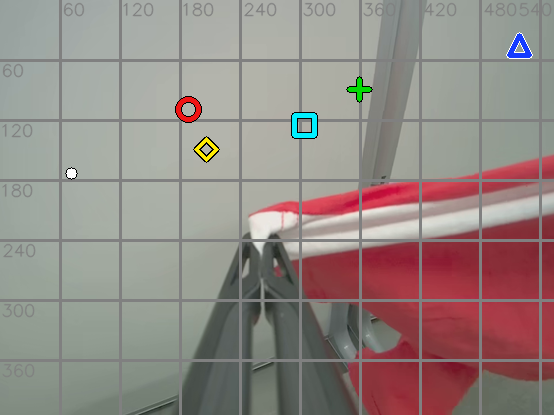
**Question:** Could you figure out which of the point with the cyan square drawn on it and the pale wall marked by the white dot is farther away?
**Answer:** point with the cyan square drawn on it

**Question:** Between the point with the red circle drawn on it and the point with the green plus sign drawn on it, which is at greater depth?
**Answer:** point with the green plus sign drawn on it

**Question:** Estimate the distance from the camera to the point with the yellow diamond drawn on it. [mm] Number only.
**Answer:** 355

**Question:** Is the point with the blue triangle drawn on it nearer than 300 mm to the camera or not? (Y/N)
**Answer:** N

